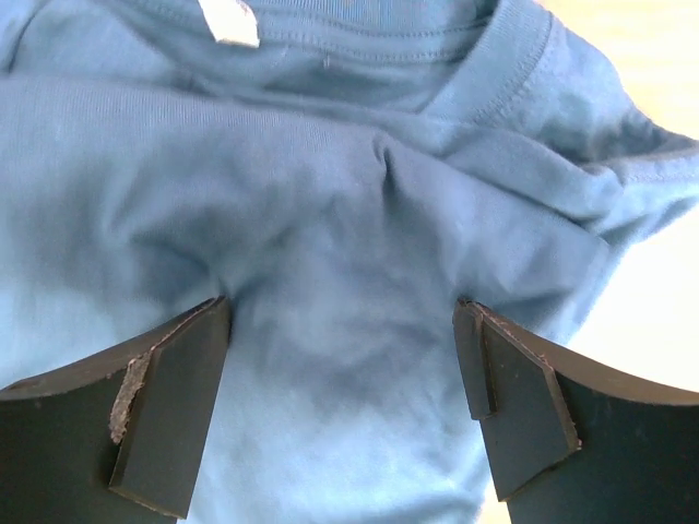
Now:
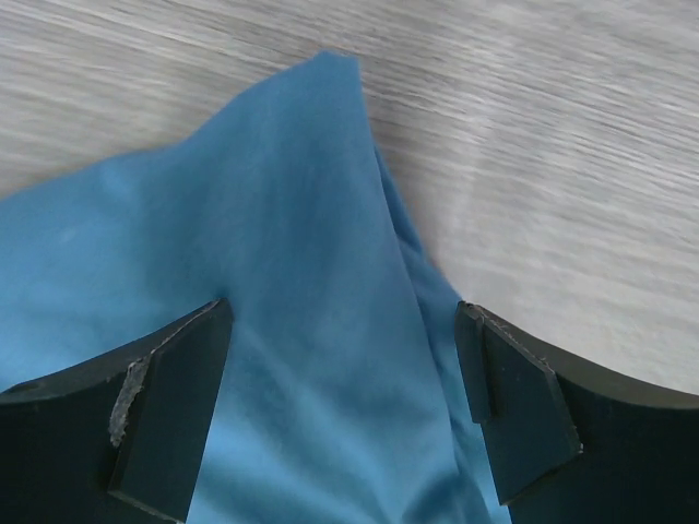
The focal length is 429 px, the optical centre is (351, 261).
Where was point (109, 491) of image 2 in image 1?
on the gripper
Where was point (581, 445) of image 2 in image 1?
on the gripper
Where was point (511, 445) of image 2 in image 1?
on the gripper
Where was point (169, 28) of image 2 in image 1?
out of view
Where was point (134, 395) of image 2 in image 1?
on the gripper
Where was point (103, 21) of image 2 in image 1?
out of view
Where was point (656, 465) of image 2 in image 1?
on the gripper
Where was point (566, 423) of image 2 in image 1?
on the gripper
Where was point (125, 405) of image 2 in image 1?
on the gripper
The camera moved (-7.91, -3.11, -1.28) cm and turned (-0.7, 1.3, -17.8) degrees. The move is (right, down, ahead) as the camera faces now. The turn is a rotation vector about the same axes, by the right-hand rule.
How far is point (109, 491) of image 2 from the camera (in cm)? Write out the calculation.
Same point in image 1: it moves with the camera, so can't triangulate
Depth by eye ≈ 7.8 cm
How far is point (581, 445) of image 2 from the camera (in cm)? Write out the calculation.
Same point in image 1: it moves with the camera, so can't triangulate
Depth by eye ≈ 7.2 cm
